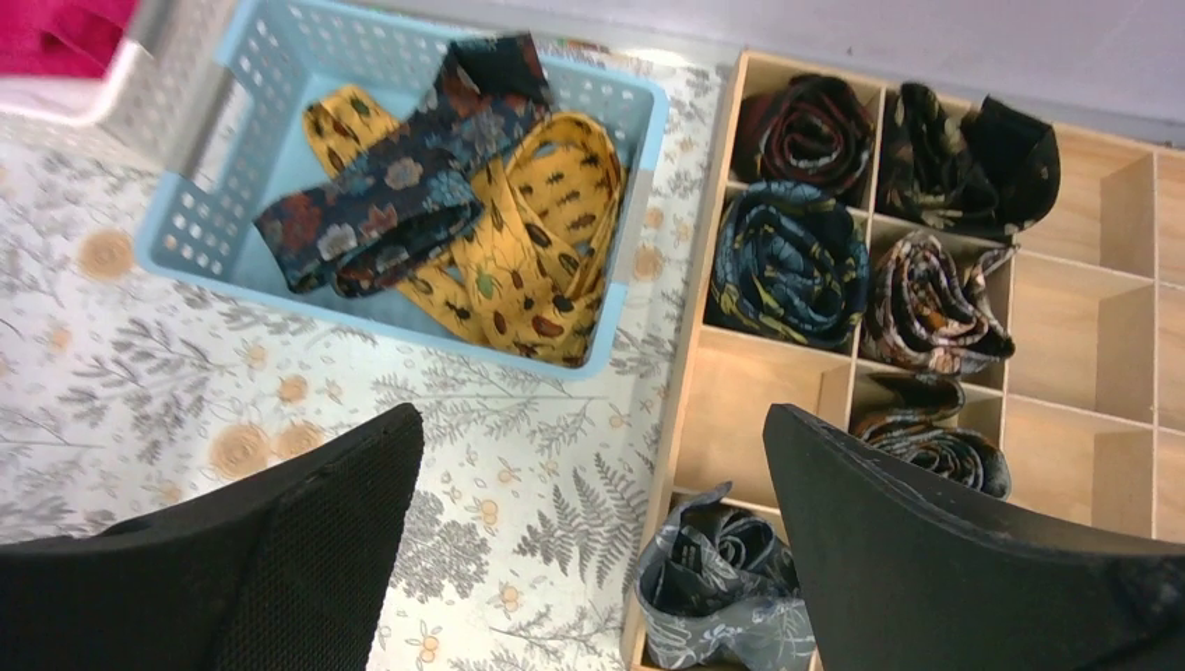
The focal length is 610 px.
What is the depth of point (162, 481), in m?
0.413
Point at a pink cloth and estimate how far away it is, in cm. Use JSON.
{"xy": [59, 34], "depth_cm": 39.3}
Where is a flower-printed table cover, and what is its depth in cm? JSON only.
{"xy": [175, 385], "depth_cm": 42.7}
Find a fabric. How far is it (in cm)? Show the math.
Pixel: (931, 332)
Edge pixels: (873, 293), (993, 313)
Size in the image = √((993 - 873)² + (313 - 293)²) = 122 px
Actual size ≈ 7.8 cm
Depth = focal length · actual size / size in the image = 610 · 7.8 / 122 = 39.0 cm
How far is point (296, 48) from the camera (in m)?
0.445
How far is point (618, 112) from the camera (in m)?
0.437
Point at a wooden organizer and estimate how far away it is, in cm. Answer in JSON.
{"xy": [1075, 406], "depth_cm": 45.5}
